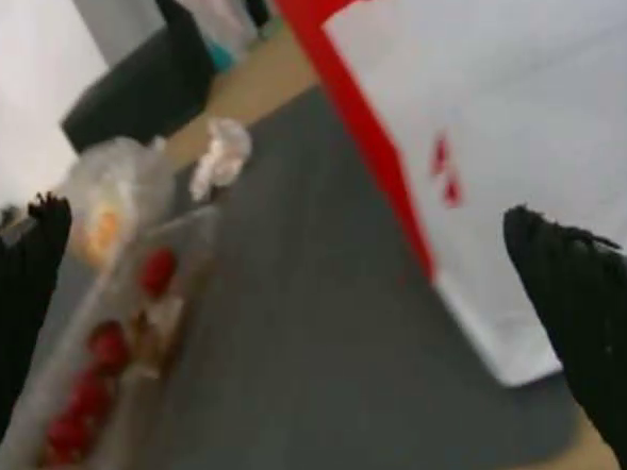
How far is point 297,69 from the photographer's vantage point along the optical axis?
635 mm

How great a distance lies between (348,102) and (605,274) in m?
0.14

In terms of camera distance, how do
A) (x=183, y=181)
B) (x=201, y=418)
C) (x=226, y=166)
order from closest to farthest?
(x=201, y=418) < (x=226, y=166) < (x=183, y=181)

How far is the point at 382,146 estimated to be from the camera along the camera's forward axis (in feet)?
0.72

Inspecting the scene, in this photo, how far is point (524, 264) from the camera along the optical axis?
12.3 centimetres

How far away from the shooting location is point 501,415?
231 millimetres

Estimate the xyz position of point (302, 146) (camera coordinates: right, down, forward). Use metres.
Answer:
(-0.011, -0.063, 0.495)

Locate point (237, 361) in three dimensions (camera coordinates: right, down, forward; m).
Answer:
(-0.050, 0.062, 0.340)

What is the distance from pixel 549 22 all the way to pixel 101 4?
2.805 feet

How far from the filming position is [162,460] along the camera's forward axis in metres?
0.31

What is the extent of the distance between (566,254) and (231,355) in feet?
0.87

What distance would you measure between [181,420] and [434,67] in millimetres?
234

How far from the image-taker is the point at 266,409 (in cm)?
30.2

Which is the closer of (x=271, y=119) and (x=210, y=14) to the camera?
(x=210, y=14)

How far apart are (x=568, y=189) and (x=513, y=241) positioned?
0.252ft

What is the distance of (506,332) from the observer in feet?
0.72

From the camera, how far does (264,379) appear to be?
0.32 meters

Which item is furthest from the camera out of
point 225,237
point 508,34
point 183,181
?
point 183,181

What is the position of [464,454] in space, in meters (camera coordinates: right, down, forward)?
(0.062, 0.069, 0.229)

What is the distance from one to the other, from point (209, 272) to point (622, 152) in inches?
12.29

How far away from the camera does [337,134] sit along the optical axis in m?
0.48

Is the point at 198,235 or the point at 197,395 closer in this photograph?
the point at 197,395
